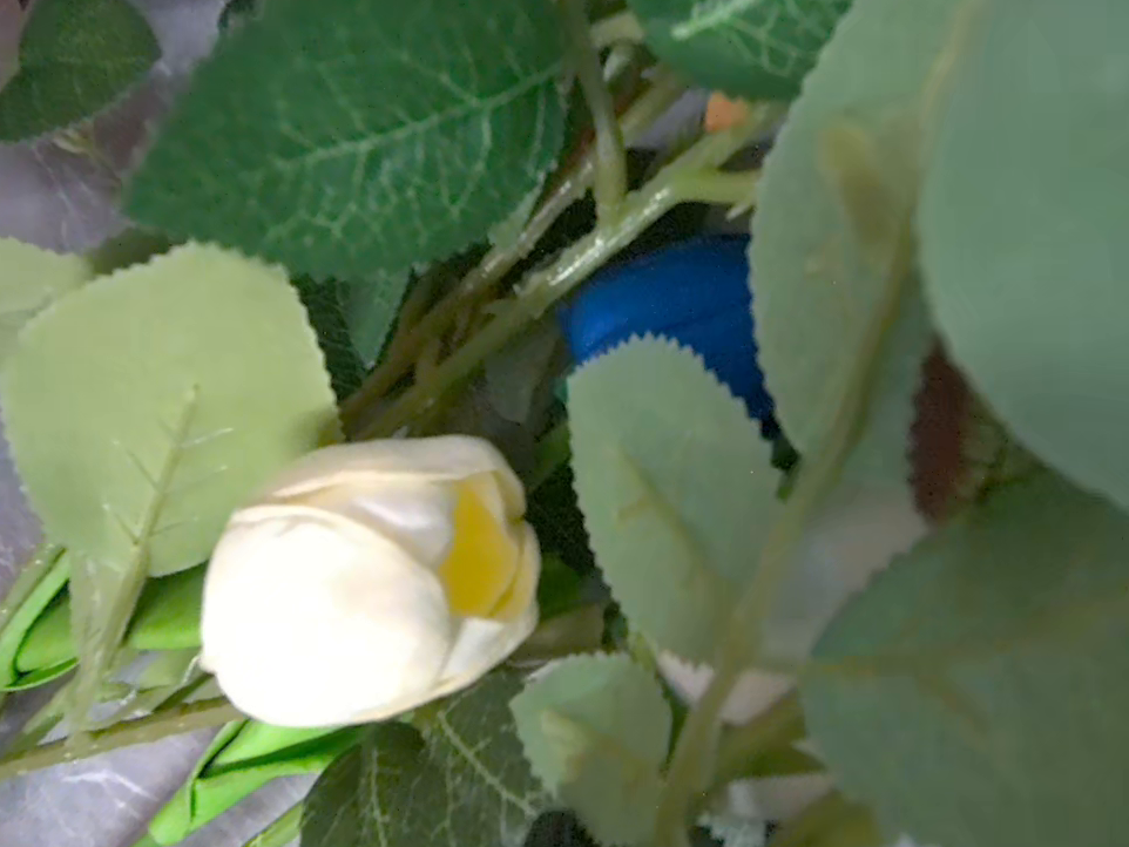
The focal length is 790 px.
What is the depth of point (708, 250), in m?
0.11
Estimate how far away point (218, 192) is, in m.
0.07
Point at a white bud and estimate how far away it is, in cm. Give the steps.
Location: (369, 594)
Edge pixels: (203, 598), (539, 566)
Span in the image = sqrt((539 - 203)^2 + (598 - 566)^2) = 338 px
Actual span ≈ 4.1 cm
Depth = focal length * actual span / span in the image = 790 * 4.1 / 338 = 9.6 cm
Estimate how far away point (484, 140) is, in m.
0.08
